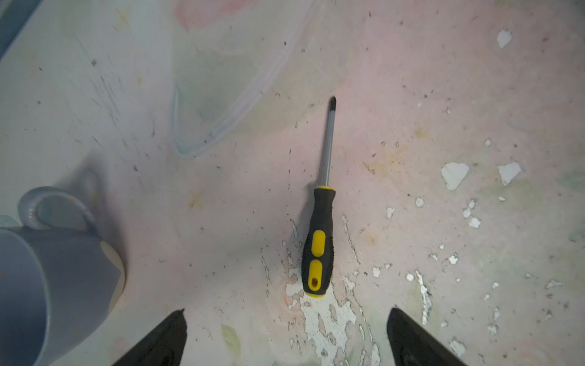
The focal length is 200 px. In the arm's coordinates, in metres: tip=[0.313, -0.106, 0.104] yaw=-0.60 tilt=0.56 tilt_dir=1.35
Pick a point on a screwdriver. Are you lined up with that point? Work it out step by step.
Screwdriver: at (317, 250)
Going straight down, the gripper lands at: (304, 267)
Gap right in the image ≈ 0.010 m
Gap up in the image ≈ 0.013 m
Image right, in the arm's axes = (cos(yaw), sin(yaw)) = (cos(-0.60), sin(-0.60)) = (0.825, -0.565)
Image up, in the arm's axes = (-sin(yaw), cos(yaw)) = (0.565, 0.825)
Move = gap right × image right + gap up × image up = 0.010 × (0.825, -0.565) + 0.013 × (0.565, 0.825) = (0.016, 0.005) m
Target = tip + move = (0.313, -0.106) + (0.016, 0.005) = (0.329, -0.101) m
Distance to move = √(0.016² + 0.005²) = 0.017 m
Lined up (within 0.02 m)? 0.017 < 0.02, so yes
